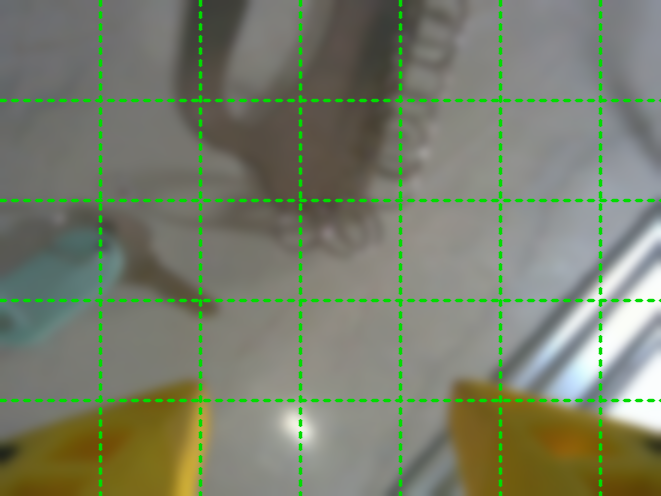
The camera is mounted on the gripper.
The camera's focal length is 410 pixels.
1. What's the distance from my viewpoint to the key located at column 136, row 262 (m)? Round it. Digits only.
0.14
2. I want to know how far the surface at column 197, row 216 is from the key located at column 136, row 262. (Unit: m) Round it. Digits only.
0.03
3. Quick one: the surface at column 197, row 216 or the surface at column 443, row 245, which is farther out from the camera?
surface at column 443, row 245
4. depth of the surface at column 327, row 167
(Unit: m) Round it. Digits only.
0.16
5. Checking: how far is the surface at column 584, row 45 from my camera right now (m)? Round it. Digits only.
0.19
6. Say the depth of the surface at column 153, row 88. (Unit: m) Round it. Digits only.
0.14
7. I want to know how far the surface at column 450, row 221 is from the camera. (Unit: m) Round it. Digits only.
0.18
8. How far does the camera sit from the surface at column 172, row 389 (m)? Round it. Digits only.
0.09
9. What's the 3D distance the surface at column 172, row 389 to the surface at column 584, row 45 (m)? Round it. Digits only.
0.23
